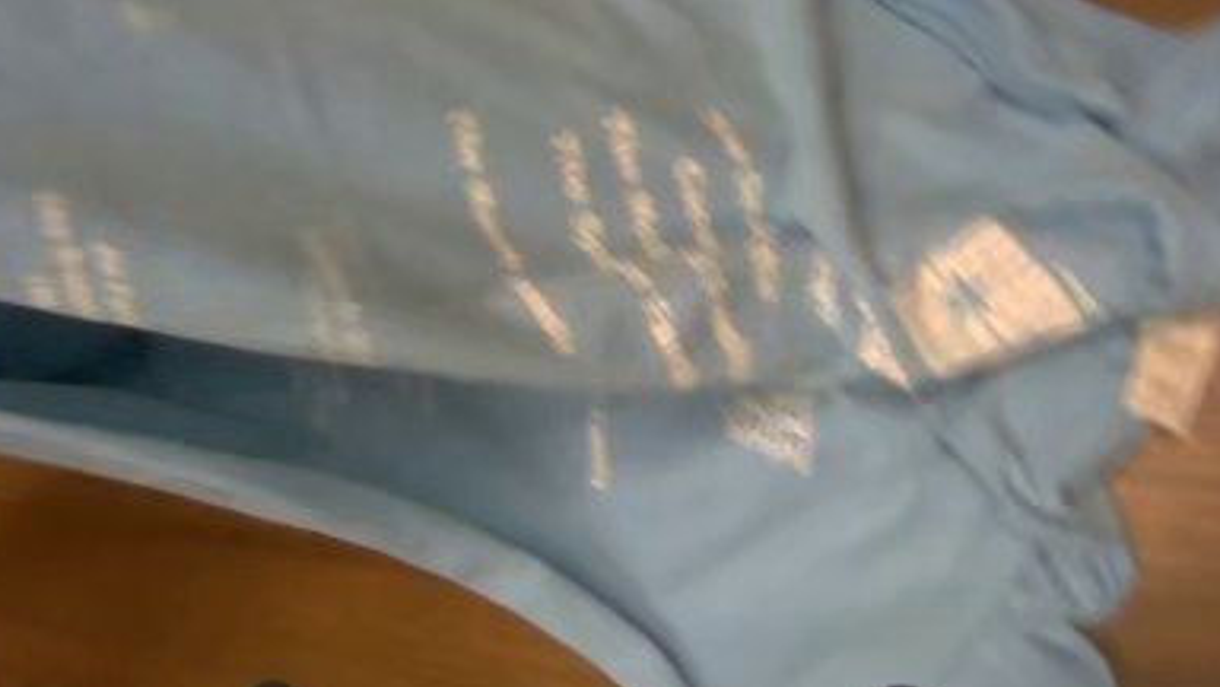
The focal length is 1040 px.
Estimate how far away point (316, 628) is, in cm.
46.8
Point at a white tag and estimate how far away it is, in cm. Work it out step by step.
Position in the image: (1180, 348)
Opposite edges: (1149, 422), (1189, 315)
Size in the image = √((1189 − 1149)² + (422 − 315)²) = 114 px
Real size ≈ 3.9 cm
Depth = focal length × real size / size in the image = 1040 × 3.9 / 114 = 35.6 cm
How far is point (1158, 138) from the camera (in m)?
0.347
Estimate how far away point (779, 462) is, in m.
0.396
